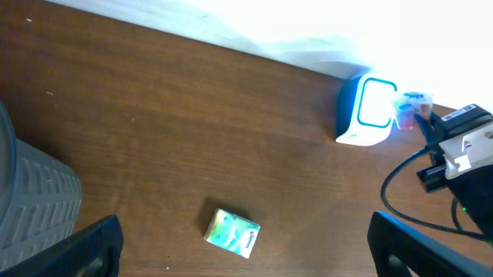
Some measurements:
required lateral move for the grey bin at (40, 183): left
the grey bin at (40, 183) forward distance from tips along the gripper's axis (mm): 110
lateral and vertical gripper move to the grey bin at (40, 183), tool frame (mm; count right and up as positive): -185, -61
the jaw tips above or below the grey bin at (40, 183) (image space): below
